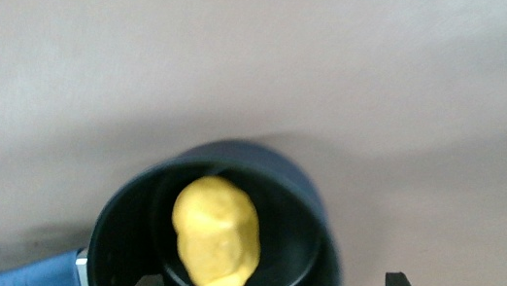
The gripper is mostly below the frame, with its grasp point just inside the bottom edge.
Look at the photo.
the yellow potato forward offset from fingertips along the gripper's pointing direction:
11.4 cm
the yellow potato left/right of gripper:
left
